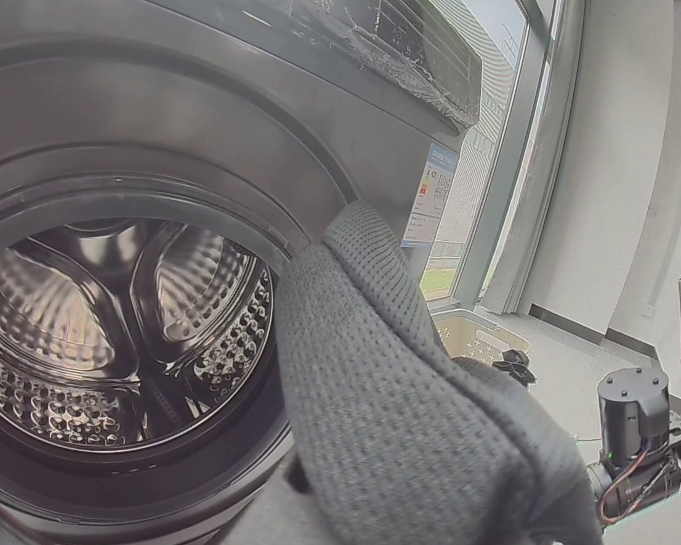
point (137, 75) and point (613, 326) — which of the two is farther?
point (613, 326)

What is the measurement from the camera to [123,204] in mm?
155

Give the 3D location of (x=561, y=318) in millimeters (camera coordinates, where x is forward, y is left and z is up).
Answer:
(2033, -1578, -395)

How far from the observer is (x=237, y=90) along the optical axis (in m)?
0.16

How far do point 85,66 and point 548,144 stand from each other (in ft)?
7.45

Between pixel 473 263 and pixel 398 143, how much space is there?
1.87 meters

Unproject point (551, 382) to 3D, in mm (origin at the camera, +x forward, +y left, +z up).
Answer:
(1330, -973, -562)

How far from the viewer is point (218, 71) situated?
0.490 feet

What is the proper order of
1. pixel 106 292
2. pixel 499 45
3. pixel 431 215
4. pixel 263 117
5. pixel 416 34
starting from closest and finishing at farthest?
pixel 263 117
pixel 416 34
pixel 431 215
pixel 106 292
pixel 499 45

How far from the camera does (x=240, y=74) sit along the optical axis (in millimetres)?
157

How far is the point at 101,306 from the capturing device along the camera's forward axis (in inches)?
17.06

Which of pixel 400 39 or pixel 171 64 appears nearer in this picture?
pixel 171 64

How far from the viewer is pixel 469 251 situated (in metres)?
1.96

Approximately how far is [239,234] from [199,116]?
0.263 feet

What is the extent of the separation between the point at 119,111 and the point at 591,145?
256.1 cm

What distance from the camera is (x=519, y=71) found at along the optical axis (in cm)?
158.1

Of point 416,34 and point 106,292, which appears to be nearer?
point 416,34

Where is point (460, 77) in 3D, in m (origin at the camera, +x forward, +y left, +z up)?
(0.275, -0.124, 0.199)

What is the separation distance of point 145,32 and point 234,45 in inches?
1.95

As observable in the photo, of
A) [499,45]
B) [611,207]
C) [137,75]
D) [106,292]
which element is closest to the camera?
[137,75]

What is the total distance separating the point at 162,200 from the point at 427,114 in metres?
0.23

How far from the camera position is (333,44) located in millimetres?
177

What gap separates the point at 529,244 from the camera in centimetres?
190.1
